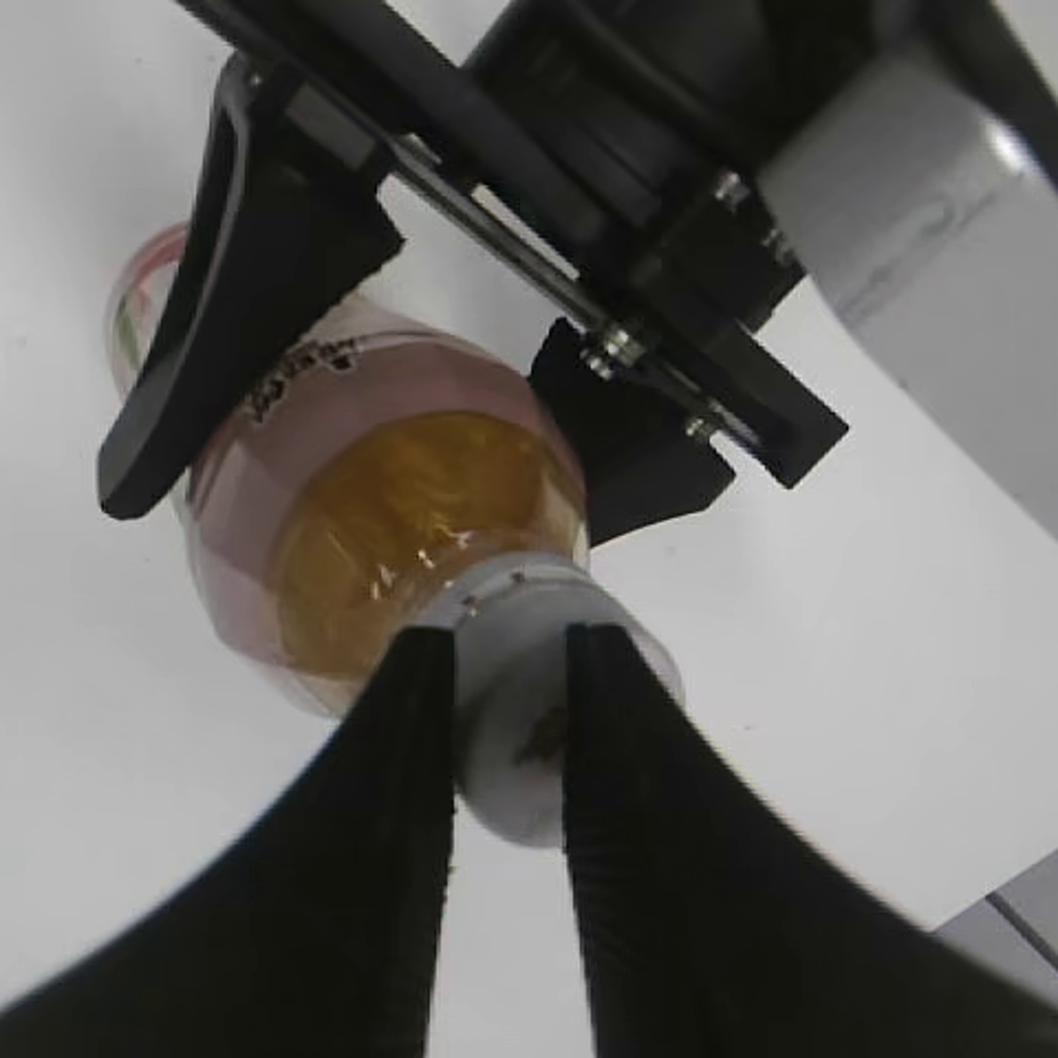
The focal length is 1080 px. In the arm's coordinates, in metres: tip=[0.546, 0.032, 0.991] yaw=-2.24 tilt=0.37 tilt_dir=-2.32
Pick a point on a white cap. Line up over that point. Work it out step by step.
White cap: at (523, 730)
Spot straight below the gripper: (514, 716)
Offset right in the image: about -0.002 m
Offset up in the image: about 0.004 m
Image right, in the arm's axes = (cos(yaw), sin(yaw)) = (cos(-2.24), sin(-2.24)) = (-0.620, -0.784)
Image up, in the arm's axes = (-sin(yaw), cos(yaw)) = (0.784, -0.620)
Move = offset right * image right + offset up * image up = -0.002 * (-0.620, -0.784) + 0.004 * (0.784, -0.620) = (0.004, -0.001) m
Target = tip + move = (0.546, 0.032) + (0.004, -0.001) = (0.550, 0.031) m
Length of the move = sqrt(0.004^2 + (-0.001)^2) = 0.004 m
Already lined up (within 0.02 m)? 0.004 < 0.02, so yes
